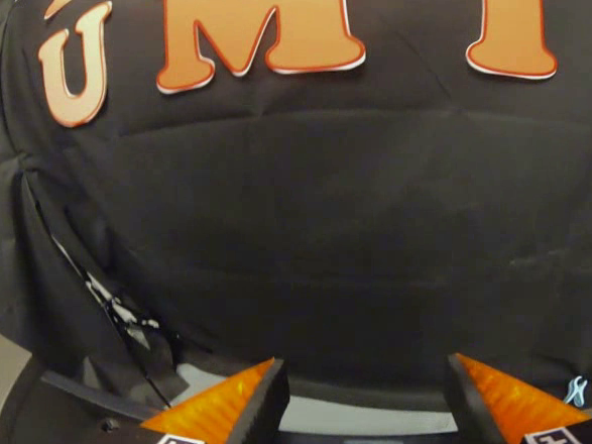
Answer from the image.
**Question:** Which one is more distant from the lens: the spot at pixel (316, 320) or the spot at pixel (402, 272)?
**Answer:** Comparing the spot at pixel (402, 272) and the spot at pixel (316, 320), the more distant object is the spot at pixel (316, 320).

**Question:** I'd like the distance from the camera to the booth wall at (364, 245). Measure in cm. Round it.
**Answer:** The z-distance from the camera to the booth wall at (364, 245) is 62 centimetres.

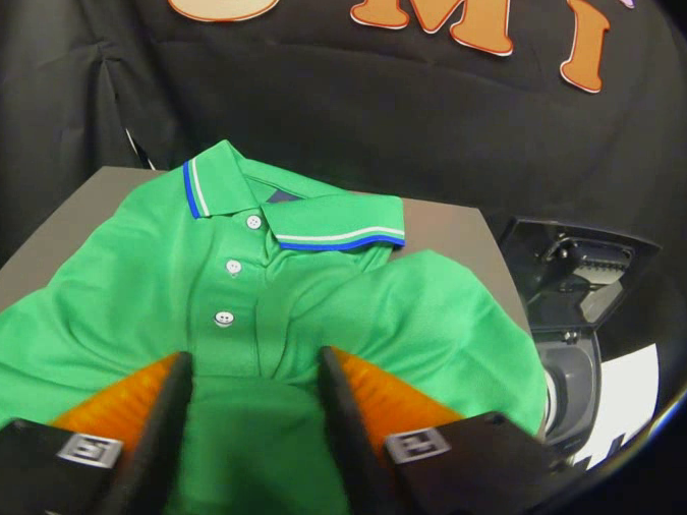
**Question:** Which one is more distant from the lens: the grey table at (54, 241) or the spot at pixel (381, 77)?
**Answer:** Comparing the spot at pixel (381, 77) and the grey table at (54, 241), the more distant object is the spot at pixel (381, 77).

**Question:** I'd like the distance from the camera to the spot at pixel (94, 187). Measure in cm. Round it.
**Answer:** The z-distance from the camera to the spot at pixel (94, 187) is 26 centimetres.

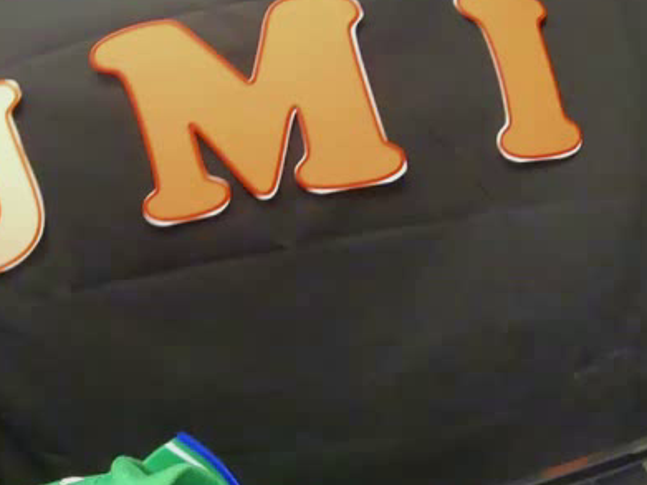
**Question:** Which one is more distant from the lens: the spot at pixel (68, 464) or the spot at pixel (80, 108)?
**Answer:** Comparing the spot at pixel (80, 108) and the spot at pixel (68, 464), the more distant object is the spot at pixel (68, 464).

**Question:** I'd like the distance from the camera to the spot at pixel (525, 336). Measure in cm. Round it.
**Answer:** The z-distance from the camera to the spot at pixel (525, 336) is 87 centimetres.

